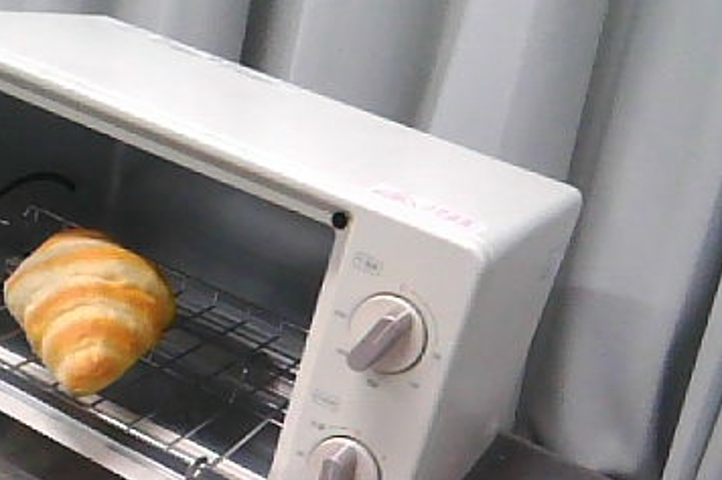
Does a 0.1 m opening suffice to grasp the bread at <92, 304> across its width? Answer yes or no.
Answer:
Yes
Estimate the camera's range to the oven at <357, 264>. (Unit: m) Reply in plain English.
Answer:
Estimated at 0.438 m.
